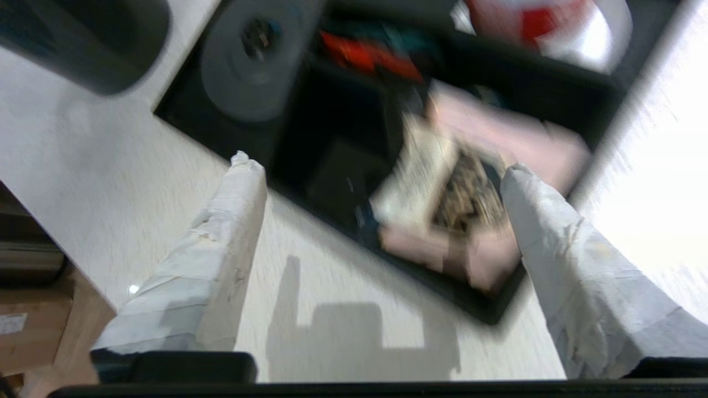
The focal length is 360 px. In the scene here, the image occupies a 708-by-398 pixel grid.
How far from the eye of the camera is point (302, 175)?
25.9 cm

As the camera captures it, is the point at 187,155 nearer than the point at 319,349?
No

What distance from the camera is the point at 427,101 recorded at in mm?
160

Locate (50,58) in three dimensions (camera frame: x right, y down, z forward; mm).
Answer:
(-287, -133, 329)

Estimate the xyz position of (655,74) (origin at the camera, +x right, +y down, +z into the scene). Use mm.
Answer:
(178, -75, 211)

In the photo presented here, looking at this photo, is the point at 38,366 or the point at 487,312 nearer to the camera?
the point at 487,312

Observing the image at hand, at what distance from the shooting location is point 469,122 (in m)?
0.154

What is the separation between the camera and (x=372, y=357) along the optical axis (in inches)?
9.15

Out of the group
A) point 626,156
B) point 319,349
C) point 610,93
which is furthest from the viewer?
point 319,349

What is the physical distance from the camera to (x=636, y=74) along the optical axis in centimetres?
21.2

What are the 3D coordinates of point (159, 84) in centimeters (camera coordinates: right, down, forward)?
(-20.8, -12.2, 37.1)

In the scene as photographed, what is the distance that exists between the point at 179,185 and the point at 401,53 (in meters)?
0.247

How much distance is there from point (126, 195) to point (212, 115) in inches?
4.80

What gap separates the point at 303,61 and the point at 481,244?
141mm

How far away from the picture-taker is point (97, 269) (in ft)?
1.117

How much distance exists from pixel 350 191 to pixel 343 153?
2.9 centimetres

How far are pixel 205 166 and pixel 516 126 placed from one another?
0.875 ft

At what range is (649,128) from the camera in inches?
8.16

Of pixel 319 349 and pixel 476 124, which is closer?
pixel 476 124

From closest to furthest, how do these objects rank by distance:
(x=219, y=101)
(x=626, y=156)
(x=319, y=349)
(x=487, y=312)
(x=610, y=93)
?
(x=610, y=93) < (x=487, y=312) < (x=626, y=156) < (x=319, y=349) < (x=219, y=101)

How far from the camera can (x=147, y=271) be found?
31.8 cm

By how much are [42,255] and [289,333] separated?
1929 mm

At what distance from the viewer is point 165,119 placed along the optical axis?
0.344 meters
